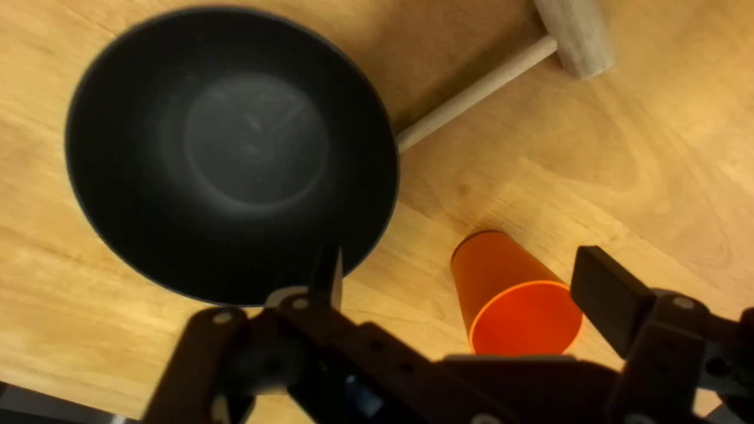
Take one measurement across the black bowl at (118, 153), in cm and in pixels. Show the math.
Actual span ≈ 16.9 cm
Edges: (82, 208), (379, 97)
Apparent span = sqrt((379 - 82)^2 + (208 - 97)^2) = 317 px
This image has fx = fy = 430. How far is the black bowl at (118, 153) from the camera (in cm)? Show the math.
Distance = focal length * actual span / apparent span = 430 * 16.9 / 317 = 22.9 cm
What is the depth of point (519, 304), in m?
0.329
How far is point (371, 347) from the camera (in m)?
0.090
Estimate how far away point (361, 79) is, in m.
0.219
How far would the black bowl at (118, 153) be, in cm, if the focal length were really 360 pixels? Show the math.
Distance = focal length * actual span / apparent span = 360 * 16.9 / 317 = 19.2 cm
